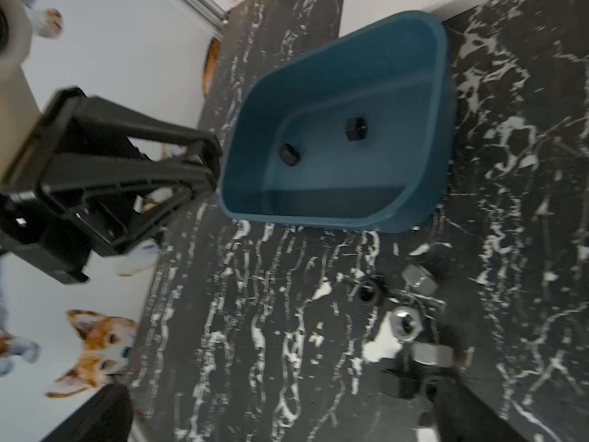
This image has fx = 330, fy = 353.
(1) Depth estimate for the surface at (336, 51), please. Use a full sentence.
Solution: Relative to the camera, the surface at (336, 51) sits at a depth of 32.6 cm.
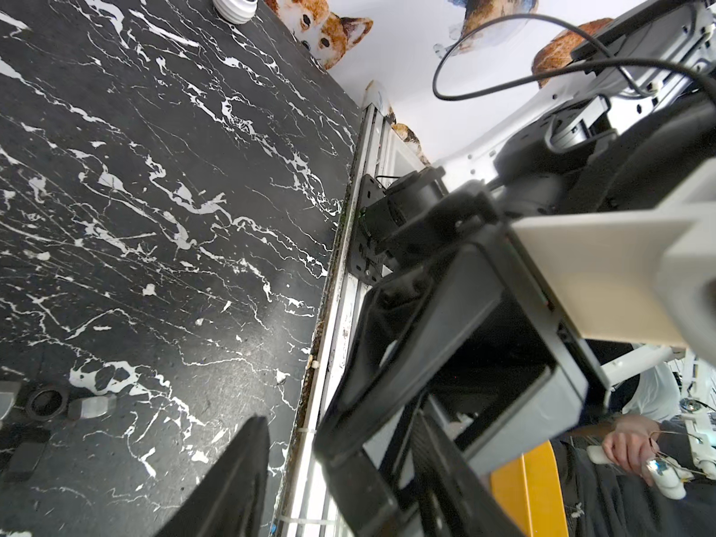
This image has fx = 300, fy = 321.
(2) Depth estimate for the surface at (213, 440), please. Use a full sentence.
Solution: Relative to the camera, the surface at (213, 440) sits at a depth of 26.3 cm.
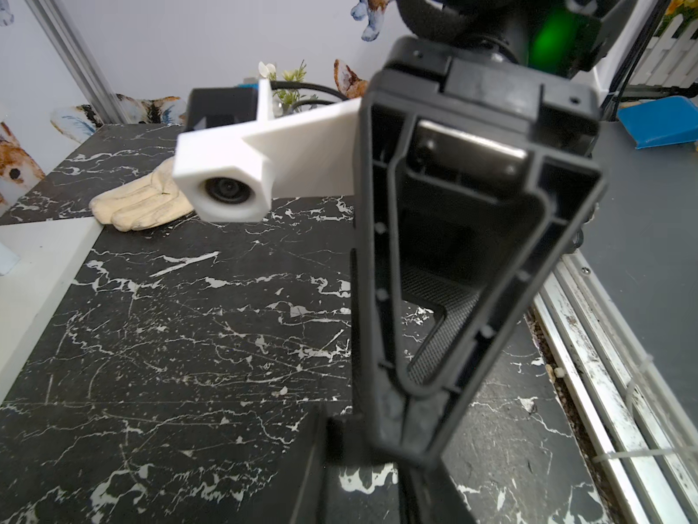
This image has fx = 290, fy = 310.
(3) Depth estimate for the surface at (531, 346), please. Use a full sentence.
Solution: Relative to the camera, the surface at (531, 346) sits at a depth of 29.5 cm.
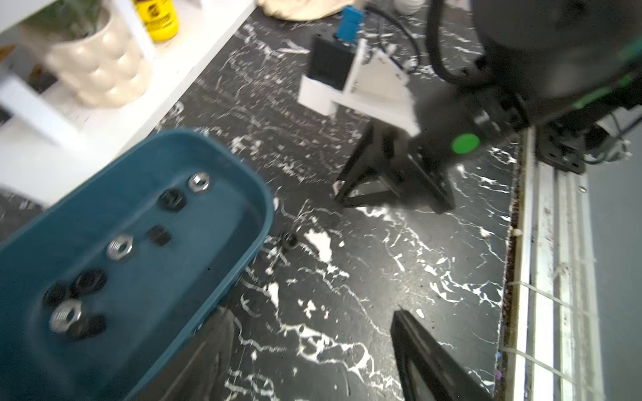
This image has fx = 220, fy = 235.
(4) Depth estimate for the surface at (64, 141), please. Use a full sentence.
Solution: Relative to the camera, the surface at (64, 141) sits at a depth of 27.8 cm.
